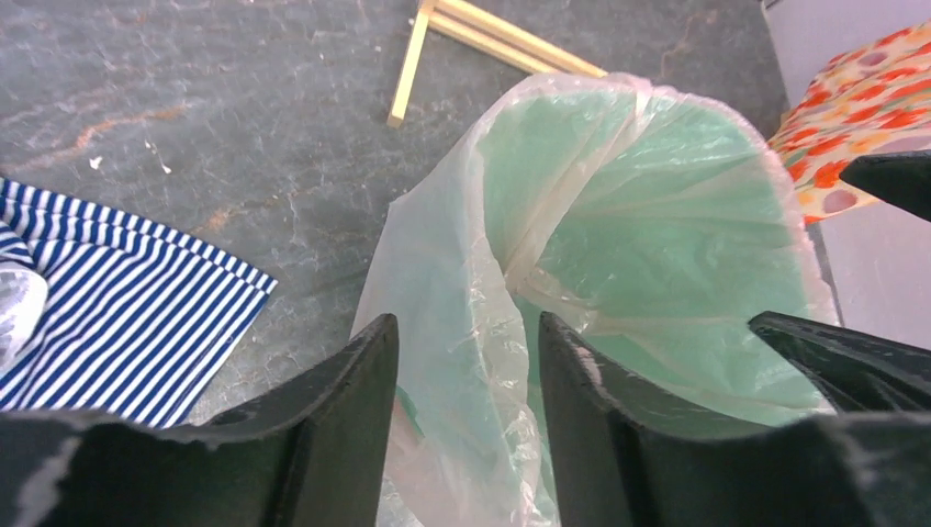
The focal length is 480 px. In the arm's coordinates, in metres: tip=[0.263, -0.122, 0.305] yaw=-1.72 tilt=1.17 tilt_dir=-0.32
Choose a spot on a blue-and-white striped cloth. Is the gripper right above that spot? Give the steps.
Blue-and-white striped cloth: pixel (156, 301)
Going straight down, the gripper lands at: (340, 365)
Error right in the image ~ -0.142 m
Error up in the image ~ 0.044 m
Image right, in the arm's axes = (cos(yaw), sin(yaw)) = (cos(-1.72), sin(-1.72)) = (-0.149, -0.989)
Image up, in the arm's axes = (-sin(yaw), cos(yaw)) = (0.989, -0.149)
Move = error right * image right + error up * image up = -0.142 * (-0.149, -0.989) + 0.044 * (0.989, -0.149) = (0.065, 0.134) m
New position = tip + move = (0.263, -0.122) + (0.065, 0.134) = (0.328, 0.012) m
Length of the move = sqrt(0.065**2 + 0.134**2) = 0.149 m
Lined up (within 0.02 m)? 0.149 >= 0.02, so no
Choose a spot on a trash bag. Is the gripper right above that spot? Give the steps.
Trash bag: pixel (603, 213)
Going straight down, the gripper lands at: (340, 365)
Error right in the image ~ 0.168 m
Error up in the image ~ 0.110 m
Image right, in the arm's axes = (cos(yaw), sin(yaw)) = (cos(-1.72), sin(-1.72)) = (-0.149, -0.989)
Image up, in the arm's axes = (-sin(yaw), cos(yaw)) = (0.989, -0.149)
Move = error right * image right + error up * image up = 0.168 * (-0.149, -0.989) + 0.110 * (0.989, -0.149) = (0.084, -0.183) m
New position = tip + move = (0.263, -0.122) + (0.084, -0.183) = (0.347, -0.305) m
Length of the move = sqrt(0.084**2 + (-0.183)**2) = 0.201 m
Lined up (within 0.02 m)? 0.201 >= 0.02, so no
